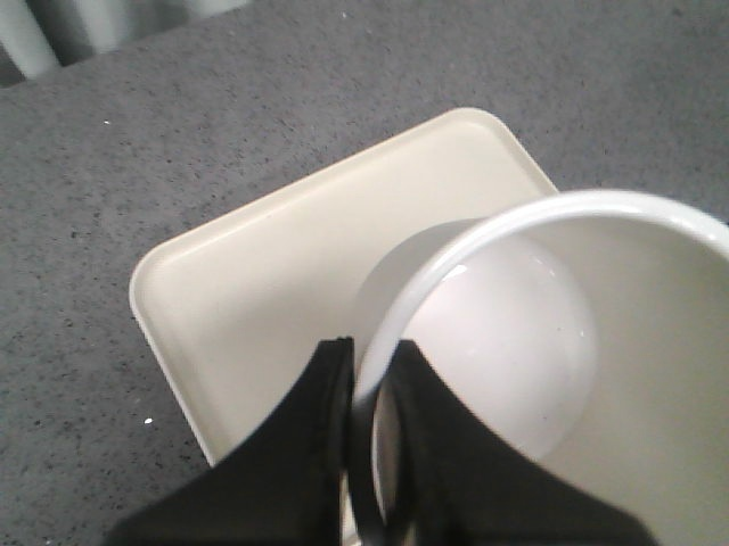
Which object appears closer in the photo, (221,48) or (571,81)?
(221,48)

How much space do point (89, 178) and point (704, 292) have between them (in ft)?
1.251

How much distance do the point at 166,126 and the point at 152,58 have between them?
0.066m

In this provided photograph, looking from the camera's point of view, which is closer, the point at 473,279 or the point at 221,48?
the point at 473,279

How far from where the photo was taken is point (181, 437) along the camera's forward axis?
1.101 ft

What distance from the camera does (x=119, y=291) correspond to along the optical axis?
1.195 ft

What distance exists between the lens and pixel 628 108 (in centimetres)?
49.0

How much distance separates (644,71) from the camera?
512 mm

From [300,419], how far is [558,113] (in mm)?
452

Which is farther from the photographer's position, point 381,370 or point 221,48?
point 221,48

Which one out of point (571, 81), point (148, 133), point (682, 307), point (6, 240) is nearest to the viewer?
point (682, 307)

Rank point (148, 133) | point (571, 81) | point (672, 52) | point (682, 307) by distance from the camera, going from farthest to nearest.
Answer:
point (672, 52) > point (571, 81) > point (148, 133) > point (682, 307)

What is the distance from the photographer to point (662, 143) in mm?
479

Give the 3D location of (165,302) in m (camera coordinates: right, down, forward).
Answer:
(-0.129, 0.035, 0.363)

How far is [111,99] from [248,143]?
107mm

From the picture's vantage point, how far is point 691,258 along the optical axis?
125 millimetres

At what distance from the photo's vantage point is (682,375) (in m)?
0.152

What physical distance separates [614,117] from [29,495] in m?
0.503

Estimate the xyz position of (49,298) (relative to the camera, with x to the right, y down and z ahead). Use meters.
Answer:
(-0.200, 0.032, 0.356)

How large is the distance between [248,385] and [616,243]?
0.264m

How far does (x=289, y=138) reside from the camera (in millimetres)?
428

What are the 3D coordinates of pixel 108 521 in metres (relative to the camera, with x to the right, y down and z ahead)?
(-0.143, 0.153, 0.314)

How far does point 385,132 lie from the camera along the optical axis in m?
0.443
